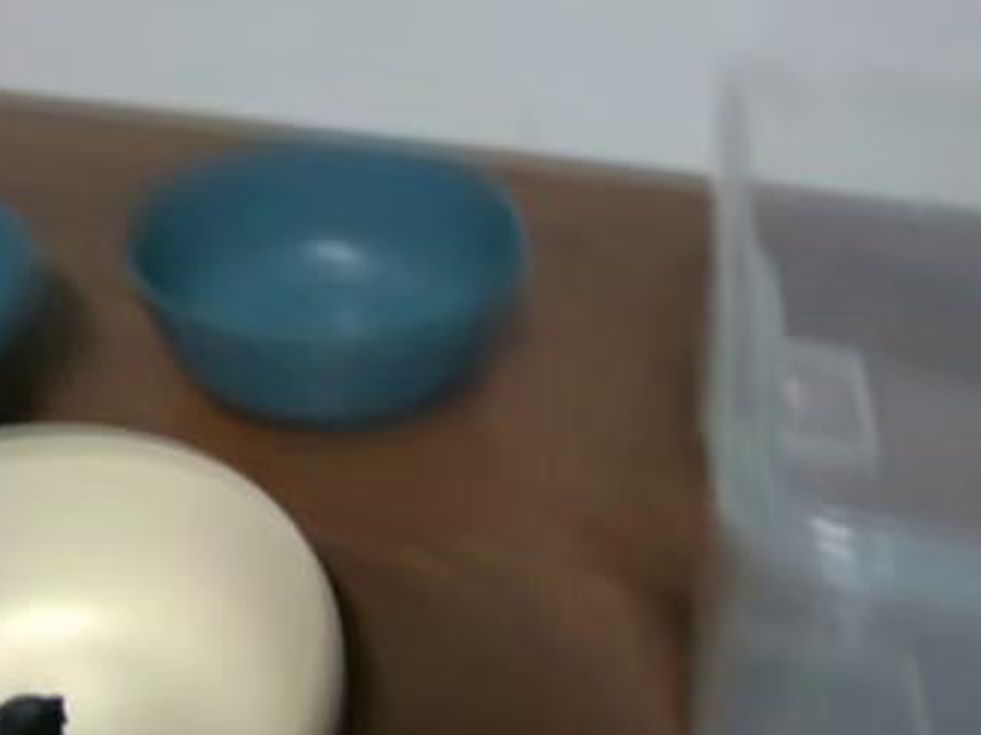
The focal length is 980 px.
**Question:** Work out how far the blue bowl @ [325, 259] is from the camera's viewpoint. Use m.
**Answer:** ~0.493 m

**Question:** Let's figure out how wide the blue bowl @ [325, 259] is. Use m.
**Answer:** ~0.162 m

